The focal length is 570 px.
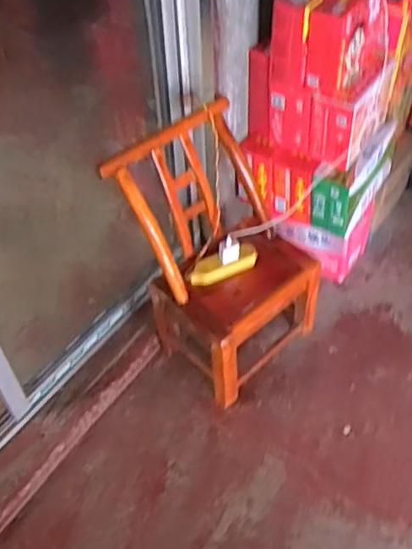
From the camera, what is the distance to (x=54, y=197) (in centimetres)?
208.9

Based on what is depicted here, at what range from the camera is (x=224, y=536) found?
134.8cm

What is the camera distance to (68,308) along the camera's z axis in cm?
191.9

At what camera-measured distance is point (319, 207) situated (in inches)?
60.59

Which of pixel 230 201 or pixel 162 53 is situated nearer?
pixel 162 53

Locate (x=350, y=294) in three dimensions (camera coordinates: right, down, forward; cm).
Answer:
(44.9, 6.1, 175.0)

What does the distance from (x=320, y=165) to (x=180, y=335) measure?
24.17 inches

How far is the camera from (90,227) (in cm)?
218.8

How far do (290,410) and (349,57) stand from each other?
910mm

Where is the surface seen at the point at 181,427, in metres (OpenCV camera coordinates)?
(-0.063, 0.406, 1.517)

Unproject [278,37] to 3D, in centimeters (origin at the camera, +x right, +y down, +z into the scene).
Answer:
(17.0, -55.9, 131.0)

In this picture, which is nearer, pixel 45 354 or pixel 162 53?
pixel 162 53

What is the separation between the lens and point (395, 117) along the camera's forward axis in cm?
163.9

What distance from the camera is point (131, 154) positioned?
4.177ft

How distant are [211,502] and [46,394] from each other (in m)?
0.513

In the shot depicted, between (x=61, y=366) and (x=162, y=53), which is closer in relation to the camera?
(x=162, y=53)

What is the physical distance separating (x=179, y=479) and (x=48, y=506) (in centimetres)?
32.1

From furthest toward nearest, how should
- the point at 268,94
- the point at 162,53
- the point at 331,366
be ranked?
the point at 331,366 → the point at 268,94 → the point at 162,53

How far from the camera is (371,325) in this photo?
1683mm

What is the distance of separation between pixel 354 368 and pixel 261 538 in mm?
524

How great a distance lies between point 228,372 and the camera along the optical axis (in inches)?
55.44

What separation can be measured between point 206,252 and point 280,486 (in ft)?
2.004

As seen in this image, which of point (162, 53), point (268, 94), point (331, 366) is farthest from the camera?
point (331, 366)
